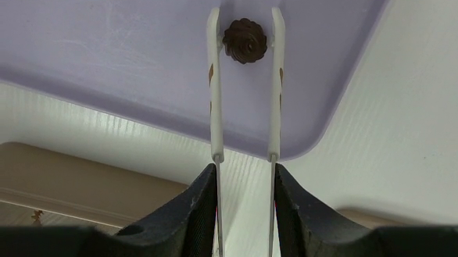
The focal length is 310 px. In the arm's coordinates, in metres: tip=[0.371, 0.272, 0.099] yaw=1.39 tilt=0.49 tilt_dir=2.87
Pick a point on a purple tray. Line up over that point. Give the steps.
Purple tray: pixel (105, 35)
Spot straight below the gripper: (240, 112)
Error right in the image: about -0.091 m
Error up in the image: about 0.057 m
Image right, in the arm's axes = (cos(yaw), sin(yaw)) = (cos(1.39), sin(1.39)) = (0.180, 0.984)
Image up, in the arm's axes = (-sin(yaw), cos(yaw)) = (-0.984, 0.180)
Move = error right * image right + error up * image up = -0.091 * (0.180, 0.984) + 0.057 * (-0.984, 0.180) = (-0.072, -0.079) m
Target = tip + move = (0.371, 0.272) + (-0.072, -0.079) = (0.299, 0.193) m
Distance to move = sqrt((-0.072)^2 + (-0.079)^2) = 0.107 m
Lined up already (within 0.02 m)? 0.107 >= 0.02, so no
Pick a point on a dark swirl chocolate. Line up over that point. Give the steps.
Dark swirl chocolate: pixel (245, 40)
Spot straight below the gripper: (240, 112)
Error right in the image: about 0.003 m
Error up in the image: about 0.053 m
Image right, in the arm's axes = (cos(yaw), sin(yaw)) = (cos(1.39), sin(1.39)) = (0.180, 0.984)
Image up, in the arm's axes = (-sin(yaw), cos(yaw)) = (-0.984, 0.180)
Move = error right * image right + error up * image up = 0.003 * (0.180, 0.984) + 0.053 * (-0.984, 0.180) = (-0.052, 0.012) m
Target = tip + move = (0.371, 0.272) + (-0.052, 0.012) = (0.319, 0.284) m
Distance to move = sqrt((-0.052)^2 + 0.012^2) = 0.053 m
Lined up already (within 0.02 m)? 0.053 >= 0.02, so no
